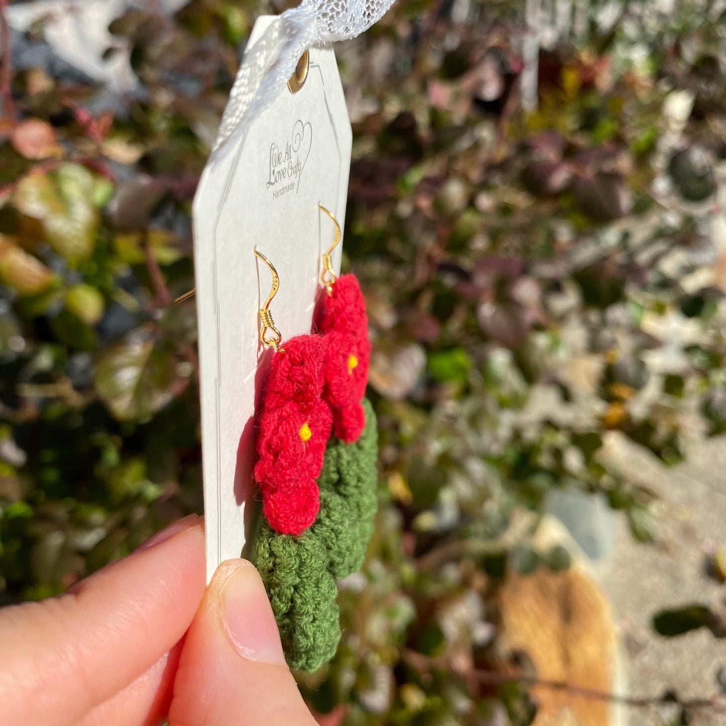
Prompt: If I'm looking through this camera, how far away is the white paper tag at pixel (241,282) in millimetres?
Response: ~152 millimeters

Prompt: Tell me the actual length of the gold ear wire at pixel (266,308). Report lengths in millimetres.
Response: ~17 millimeters

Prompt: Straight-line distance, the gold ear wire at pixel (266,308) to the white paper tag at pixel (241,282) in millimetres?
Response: ~8 millimeters

